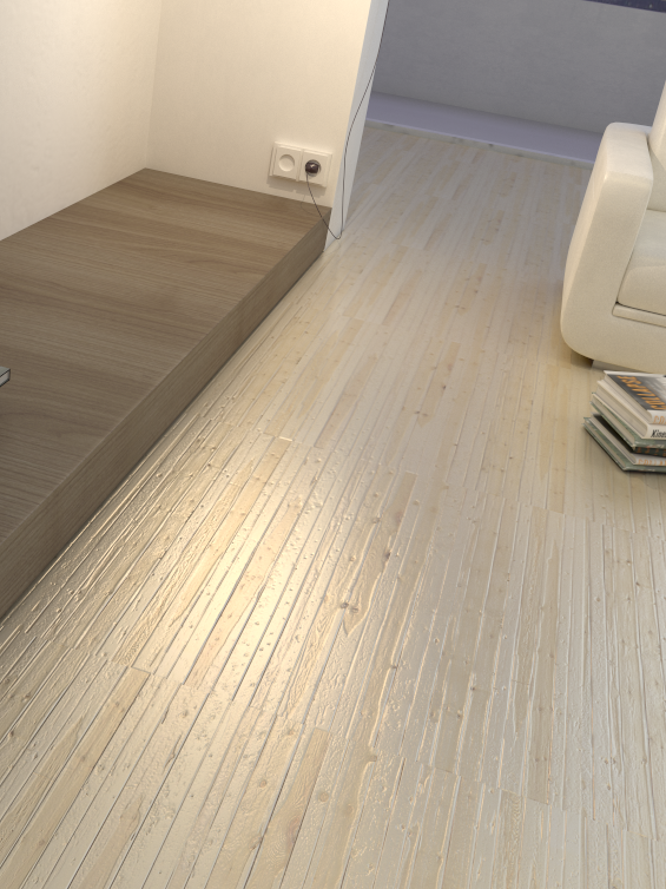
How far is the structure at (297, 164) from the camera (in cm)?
363.2
